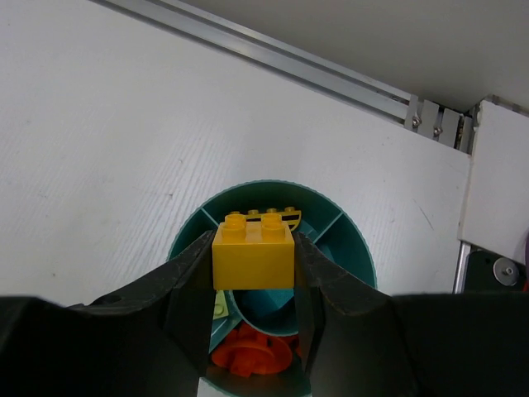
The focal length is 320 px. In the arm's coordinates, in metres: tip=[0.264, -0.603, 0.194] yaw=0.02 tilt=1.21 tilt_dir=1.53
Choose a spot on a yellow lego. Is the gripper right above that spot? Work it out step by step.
Yellow lego: at (252, 251)
Where the gripper would land: (254, 238)
Gap right in the picture ≈ -0.003 m
Gap up in the picture ≈ -0.011 m
Picture right, in the arm's axes = (cos(yaw), sin(yaw)) = (cos(0.02), sin(0.02)) = (1.000, 0.020)
Picture up, in the arm's axes = (-sin(yaw), cos(yaw)) = (-0.020, 1.000)
Move = gap right × picture right + gap up × picture up = -0.003 × (1.000, 0.020) + (-0.011) × (-0.020, 1.000) = (-0.003, -0.011) m
Goal = tip + move = (0.264, -0.603) + (-0.003, -0.011) = (0.261, -0.614) m
Distance to move = √((-0.003)² + (-0.011)²) = 0.011 m
Lined up (within 0.02 m)? 0.011 < 0.02, so yes
